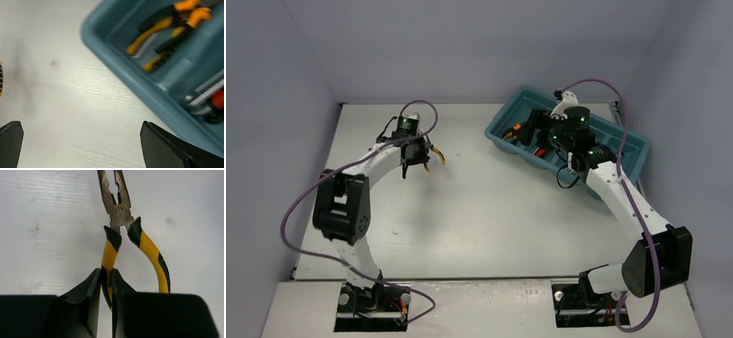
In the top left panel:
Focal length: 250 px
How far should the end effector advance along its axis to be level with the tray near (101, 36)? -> 203 millimetres
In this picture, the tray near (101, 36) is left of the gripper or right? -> right
